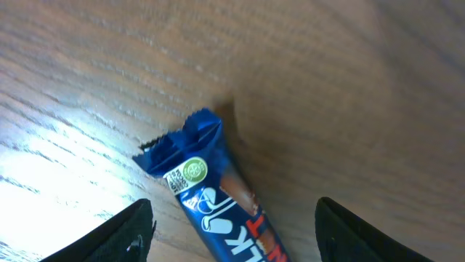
Gripper-frame vertical error to the dark blue snack bar?
Answer: up by 0.024 meters
Is the dark blue snack bar left or right of the gripper, and by how much?
Answer: left by 0.017 meters
How far forward along the tool axis does the dark blue snack bar sit relative to the gripper's fingertips?
Answer: approximately 0.005 meters
